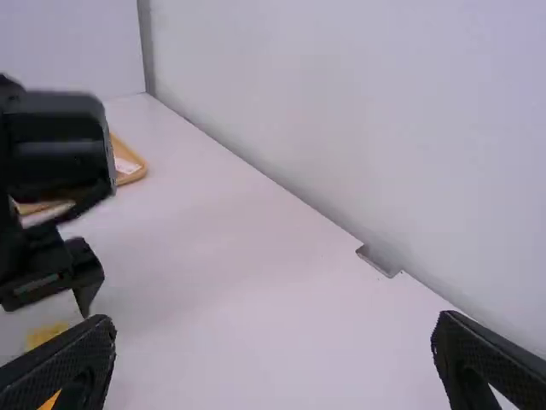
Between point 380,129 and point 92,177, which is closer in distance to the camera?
point 92,177

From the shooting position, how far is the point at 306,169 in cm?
59.5

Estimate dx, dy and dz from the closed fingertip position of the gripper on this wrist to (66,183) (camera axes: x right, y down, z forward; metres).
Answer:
(-0.131, -0.051, 0.114)

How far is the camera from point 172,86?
0.84 meters

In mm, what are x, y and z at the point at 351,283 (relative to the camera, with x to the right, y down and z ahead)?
(105, 100, 451)

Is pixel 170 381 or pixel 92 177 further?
pixel 170 381

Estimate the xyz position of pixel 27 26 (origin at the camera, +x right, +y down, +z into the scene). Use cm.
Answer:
(-49.2, -36.5, 66.3)

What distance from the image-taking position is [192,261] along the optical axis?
0.44m

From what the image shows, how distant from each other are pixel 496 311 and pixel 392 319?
0.14 meters

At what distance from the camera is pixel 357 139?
1.637 ft

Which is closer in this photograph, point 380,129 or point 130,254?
point 130,254

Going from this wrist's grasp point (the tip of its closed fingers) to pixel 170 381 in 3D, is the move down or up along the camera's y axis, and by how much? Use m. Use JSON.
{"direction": "down", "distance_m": 0.130}

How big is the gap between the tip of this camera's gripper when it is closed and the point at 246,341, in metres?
0.29

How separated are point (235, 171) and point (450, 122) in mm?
374

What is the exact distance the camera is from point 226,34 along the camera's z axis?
0.63 metres

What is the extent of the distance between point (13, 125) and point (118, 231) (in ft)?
0.99

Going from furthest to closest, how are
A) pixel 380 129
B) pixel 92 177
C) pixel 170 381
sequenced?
1. pixel 380 129
2. pixel 170 381
3. pixel 92 177

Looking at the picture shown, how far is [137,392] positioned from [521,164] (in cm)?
45.2

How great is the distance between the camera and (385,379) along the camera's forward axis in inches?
13.70

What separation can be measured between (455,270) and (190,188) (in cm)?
42.4

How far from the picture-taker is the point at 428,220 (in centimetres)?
45.6

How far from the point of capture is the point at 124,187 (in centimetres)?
55.0

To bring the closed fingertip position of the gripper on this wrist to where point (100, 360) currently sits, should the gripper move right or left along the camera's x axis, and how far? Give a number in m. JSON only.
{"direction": "left", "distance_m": 0.046}

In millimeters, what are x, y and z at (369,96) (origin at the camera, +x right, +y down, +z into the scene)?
(133, -155, 463)

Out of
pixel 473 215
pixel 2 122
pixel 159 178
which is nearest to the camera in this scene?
pixel 2 122

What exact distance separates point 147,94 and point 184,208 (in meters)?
0.51

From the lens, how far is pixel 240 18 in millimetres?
593
